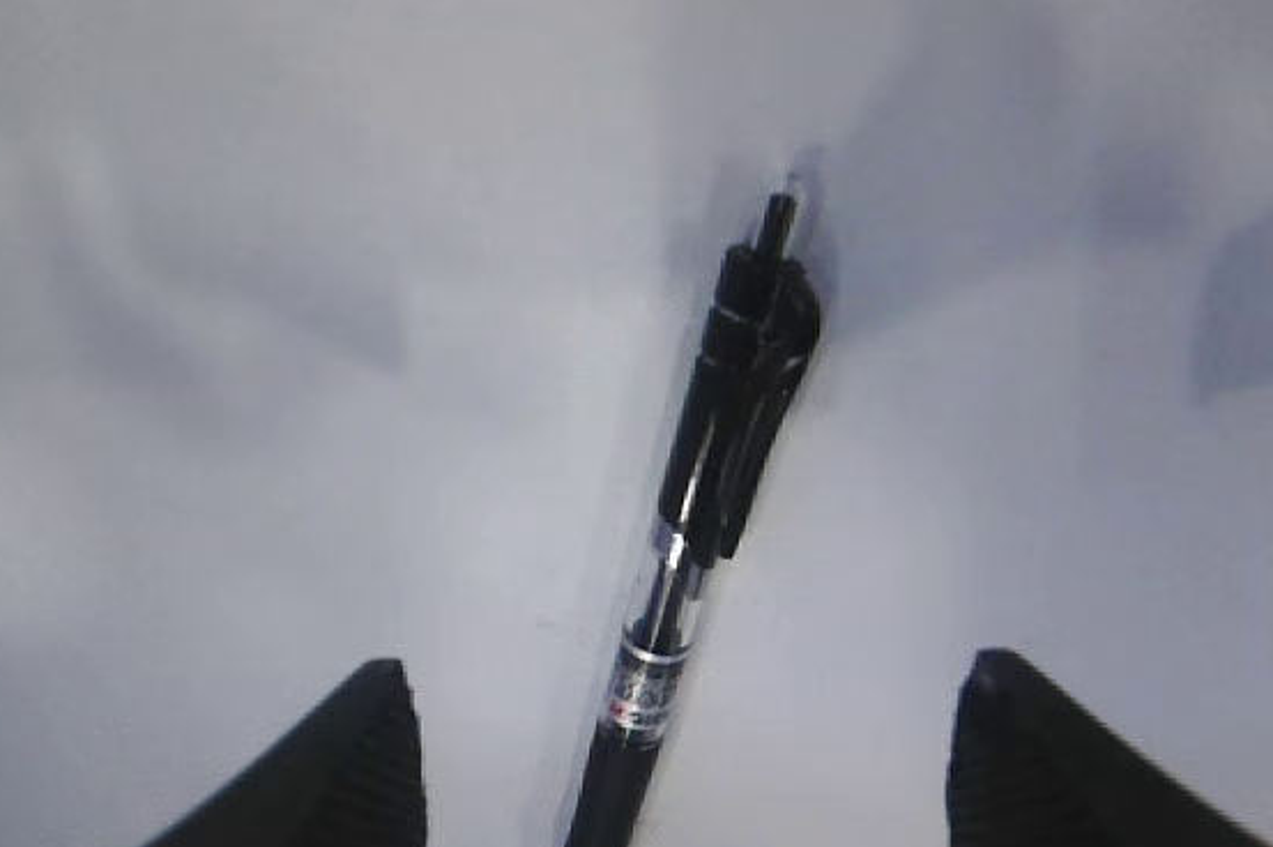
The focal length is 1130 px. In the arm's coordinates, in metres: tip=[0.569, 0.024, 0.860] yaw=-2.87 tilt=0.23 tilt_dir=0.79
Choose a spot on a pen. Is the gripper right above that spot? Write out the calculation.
Pen: pixel (763, 323)
Spot straight below the gripper: (742, 438)
Offset right in the picture ≈ 0.002 m
Offset up in the picture ≈ 0.018 m
Picture right, in the arm's axes = (cos(yaw), sin(yaw)) = (cos(-2.87), sin(-2.87)) = (-0.963, -0.268)
Picture up, in the arm's axes = (-sin(yaw), cos(yaw)) = (0.268, -0.963)
Move = offset right · picture right + offset up · picture up = 0.002 · (-0.963, -0.268) + 0.018 · (0.268, -0.963) = (0.003, -0.018) m
Target = tip + move = (0.569, 0.024) + (0.003, -0.018) = (0.572, 0.006) m
Distance to move = √(0.003² + (-0.018)²) = 0.018 m
Lined up (within 0.02 m)? 0.018 < 0.02, so yes
